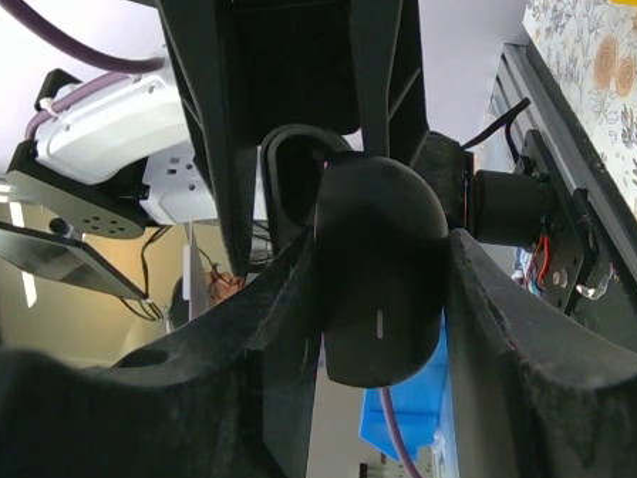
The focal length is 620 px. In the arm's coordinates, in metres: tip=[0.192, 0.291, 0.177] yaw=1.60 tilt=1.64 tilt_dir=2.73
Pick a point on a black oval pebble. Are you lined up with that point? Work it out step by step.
Black oval pebble: at (381, 307)
Where the gripper would land if lowered vertically: right of the picture
Error right in the picture ≈ -0.001 m
Error up in the picture ≈ -0.025 m
Picture right, in the arm's axes = (cos(yaw), sin(yaw)) = (cos(1.60), sin(1.60)) = (-0.029, 1.000)
Picture up, in the arm's axes = (-sin(yaw), cos(yaw)) = (-1.000, -0.029)
Move = error right · picture right + error up · picture up = -0.001 · (-0.029, 1.000) + (-0.025) · (-1.000, -0.029) = (0.025, 0.000) m
New position = tip + move = (0.192, 0.291) + (0.025, 0.000) = (0.217, 0.291) m
Length of the move = √(0.025² + 0.000²) = 0.025 m
Lined up (within 0.02 m)? 0.025 ≥ 0.02, so no
